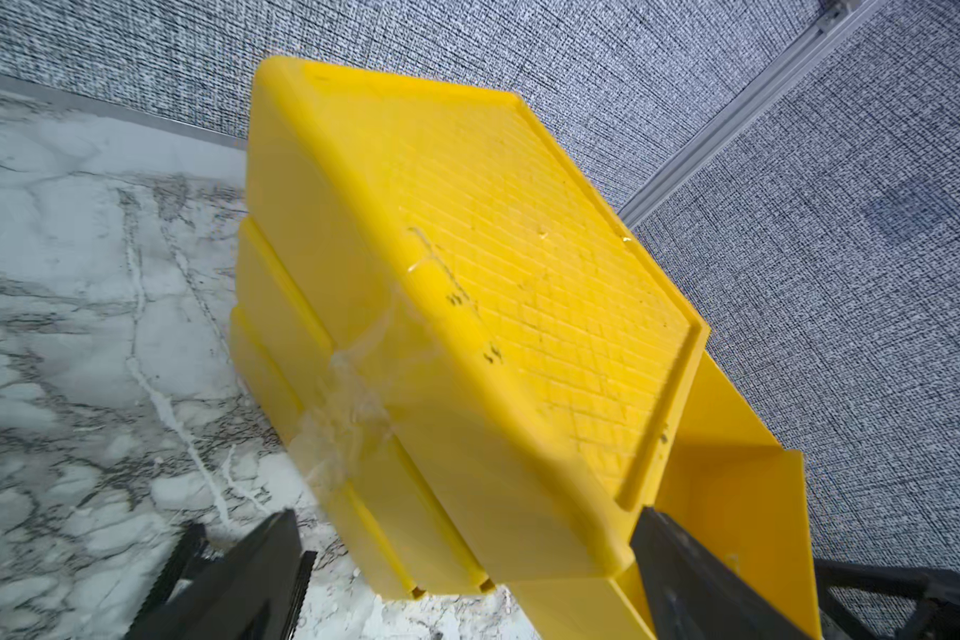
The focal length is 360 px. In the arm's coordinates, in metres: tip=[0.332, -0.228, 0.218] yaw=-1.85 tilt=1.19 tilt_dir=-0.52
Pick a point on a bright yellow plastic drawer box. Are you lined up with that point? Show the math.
Bright yellow plastic drawer box: pixel (522, 338)
Where the gripper would land if lowered vertically: (299, 584)
Gap right in the picture ~ 0.021 m
Gap up in the picture ~ 0.059 m
Picture right, in the arm's axes = (cos(yaw), sin(yaw)) = (cos(-1.85), sin(-1.85)) = (-0.276, -0.961)
Picture up, in the arm's axes = (-sin(yaw), cos(yaw)) = (0.961, -0.276)
Move = gap right * picture right + gap up * picture up = 0.021 * (-0.276, -0.961) + 0.059 * (0.961, -0.276) = (0.051, -0.036) m
Goal = tip + move = (0.332, -0.228) + (0.051, -0.036) = (0.383, -0.264) m
Length of the move = sqrt(0.051**2 + (-0.036)**2) = 0.062 m
Lined up (within 0.02 m)? 0.062 >= 0.02, so no
